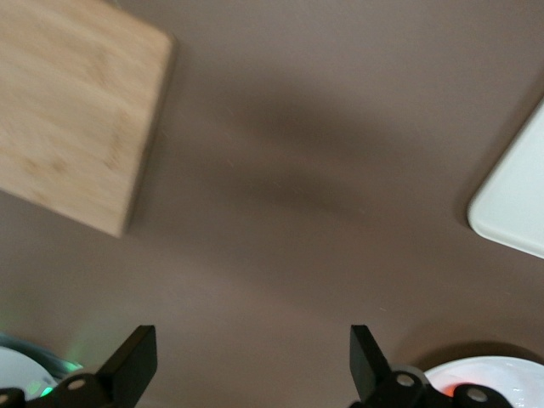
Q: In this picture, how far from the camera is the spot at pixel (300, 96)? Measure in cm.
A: 32.0
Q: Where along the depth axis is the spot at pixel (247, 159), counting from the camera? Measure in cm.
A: 35.5
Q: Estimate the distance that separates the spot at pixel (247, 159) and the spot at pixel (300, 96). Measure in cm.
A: 8.5
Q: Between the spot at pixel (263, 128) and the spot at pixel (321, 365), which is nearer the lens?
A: spot at pixel (263, 128)
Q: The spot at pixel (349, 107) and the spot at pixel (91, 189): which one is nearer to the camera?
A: spot at pixel (349, 107)
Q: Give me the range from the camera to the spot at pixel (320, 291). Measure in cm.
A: 43.1
